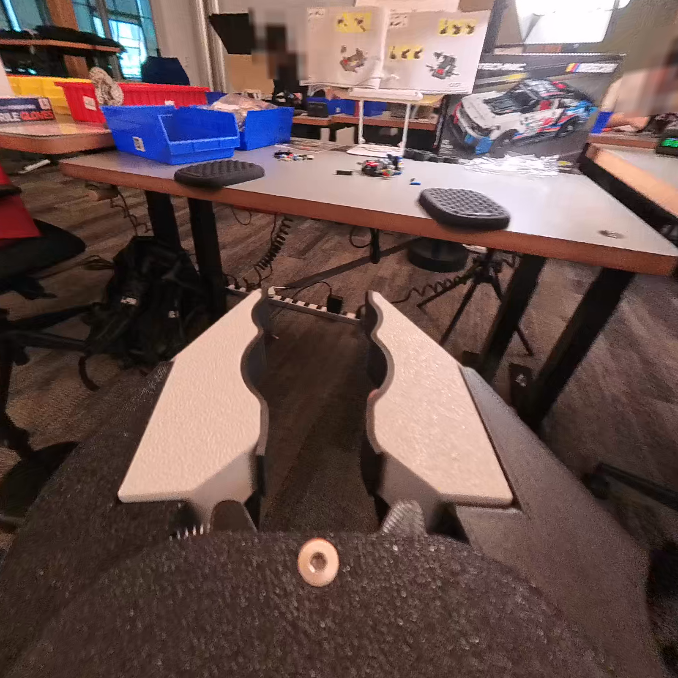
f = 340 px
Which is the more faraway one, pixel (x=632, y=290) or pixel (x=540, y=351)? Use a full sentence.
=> When pixel (x=632, y=290) and pixel (x=540, y=351) are compared by camera distance, the farther is pixel (x=632, y=290).
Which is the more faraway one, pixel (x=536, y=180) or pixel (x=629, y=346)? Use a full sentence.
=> When pixel (x=536, y=180) and pixel (x=629, y=346) are compared by camera distance, the farther is pixel (x=629, y=346).
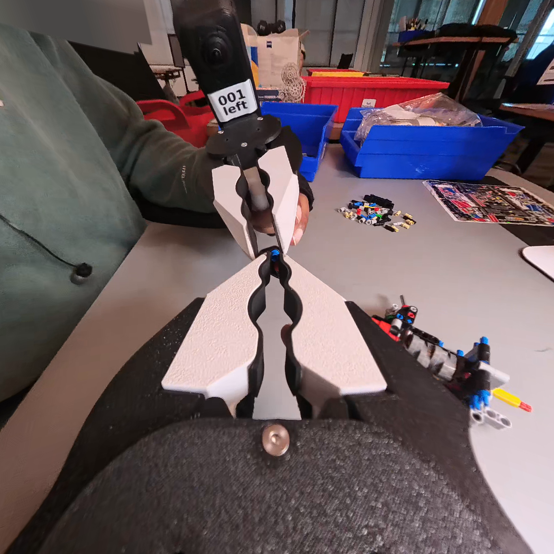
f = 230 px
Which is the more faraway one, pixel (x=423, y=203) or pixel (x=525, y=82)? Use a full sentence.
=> When pixel (x=423, y=203) and pixel (x=525, y=82) are compared by camera distance, the farther is pixel (x=525, y=82).
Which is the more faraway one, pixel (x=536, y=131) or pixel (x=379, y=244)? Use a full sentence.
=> When pixel (x=536, y=131) and pixel (x=379, y=244) are compared by camera distance, the farther is pixel (x=536, y=131).
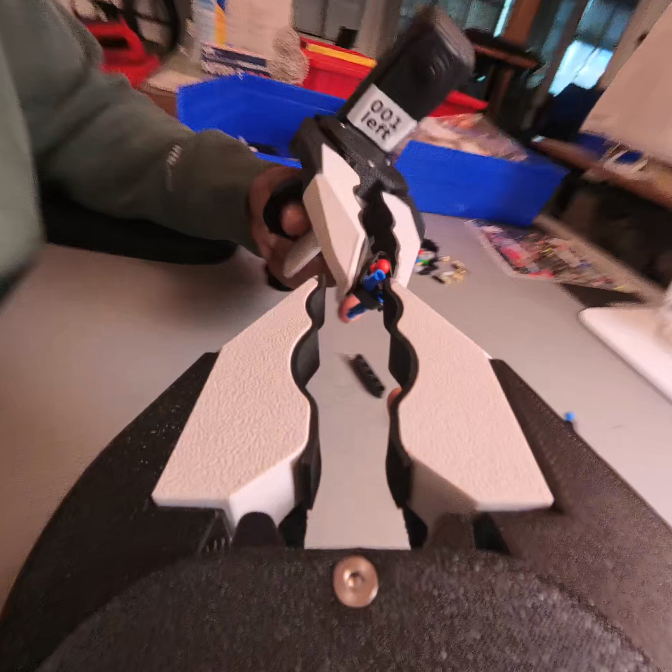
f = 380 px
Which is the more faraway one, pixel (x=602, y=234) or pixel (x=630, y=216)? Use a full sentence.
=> When pixel (x=602, y=234) and pixel (x=630, y=216) are compared by camera distance, the farther is pixel (x=602, y=234).
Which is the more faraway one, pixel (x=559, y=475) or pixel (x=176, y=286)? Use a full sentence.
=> When pixel (x=559, y=475) and pixel (x=176, y=286) are compared by camera distance, the farther is pixel (x=176, y=286).
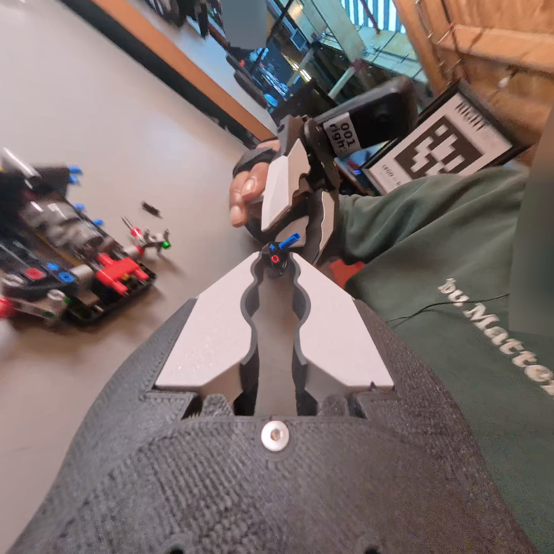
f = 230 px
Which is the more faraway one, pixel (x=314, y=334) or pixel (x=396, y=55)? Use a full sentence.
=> When pixel (x=314, y=334) and pixel (x=396, y=55) are compared by camera distance, the farther is pixel (x=396, y=55).
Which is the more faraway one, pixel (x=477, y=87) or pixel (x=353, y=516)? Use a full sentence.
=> When pixel (x=477, y=87) and pixel (x=353, y=516) are compared by camera distance, the farther is pixel (x=477, y=87).
